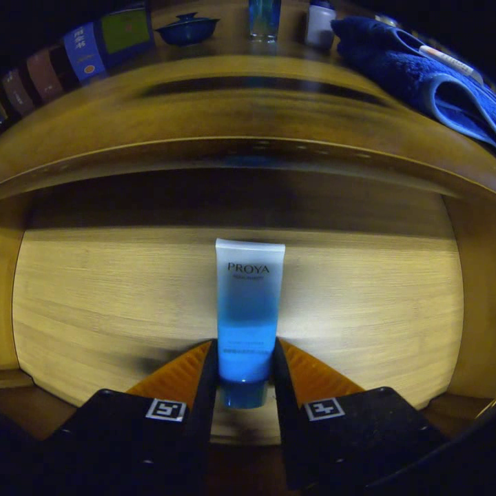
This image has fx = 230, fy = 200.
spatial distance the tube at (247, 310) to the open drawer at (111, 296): 4 in
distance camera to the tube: 5 in
